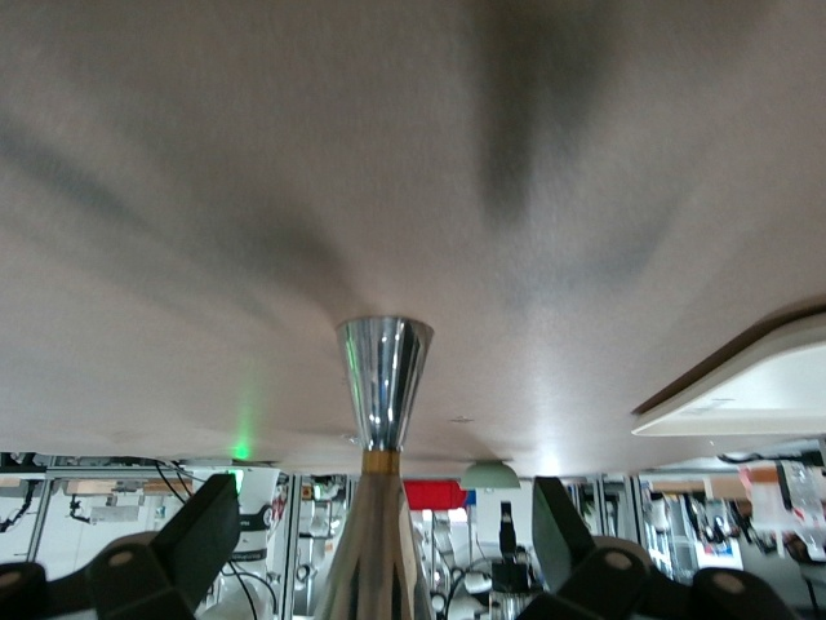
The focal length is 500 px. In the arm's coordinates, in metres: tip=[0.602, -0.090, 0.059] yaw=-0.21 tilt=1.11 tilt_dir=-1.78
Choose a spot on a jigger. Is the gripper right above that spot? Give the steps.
Jigger: pixel (383, 373)
Spot straight below the gripper: (385, 504)
Offset right in the picture ≈ -0.002 m
Offset up in the picture ≈ -0.014 m (measured parallel to the ground, though from here the point appears above the landing spot)
Picture right, in the arm's axes = (cos(yaw), sin(yaw)) = (cos(-0.21), sin(-0.21)) = (0.978, -0.208)
Picture up, in the arm's axes = (-sin(yaw), cos(yaw)) = (0.208, 0.978)
Move = offset right · picture right + offset up · picture up = -0.002 · (0.978, -0.208) + (-0.014) · (0.208, 0.978) = (-0.005, -0.013) m
New position = tip + move = (0.602, -0.090) + (-0.005, -0.013) = (0.597, -0.103) m
Length of the move = √((-0.005)² + (-0.013)²) = 0.014 m
Lined up (within 0.02 m)? 0.014 < 0.02, so yes
